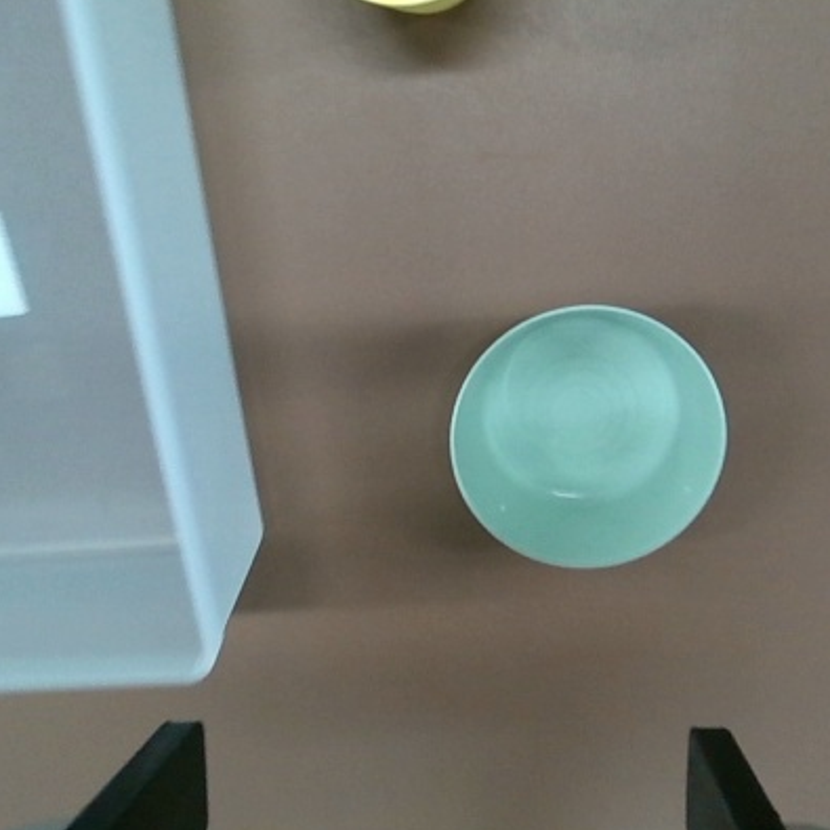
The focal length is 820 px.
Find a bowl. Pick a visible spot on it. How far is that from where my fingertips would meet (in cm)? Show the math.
Where the fingertips would meet: pixel (451, 739), depth ≈ 16.4 cm
Bowl: pixel (587, 431), depth ≈ 40.6 cm
Ahead = object depth - fingertip depth = 40.6 - 16.4 = 24.2 cm
Right of the fingertips ≈ 5.3 cm
Down from the fingertips ≈ -6.2 cm
Straight-line distance = sqrt(ahead^2 + right^2 + down^2) = sqrt(24.2^2 + 5.3^2 + (-6.2)^2) = 25.5 cm
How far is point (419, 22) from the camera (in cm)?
34.2
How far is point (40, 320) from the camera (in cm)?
38.6
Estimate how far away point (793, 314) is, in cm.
38.5
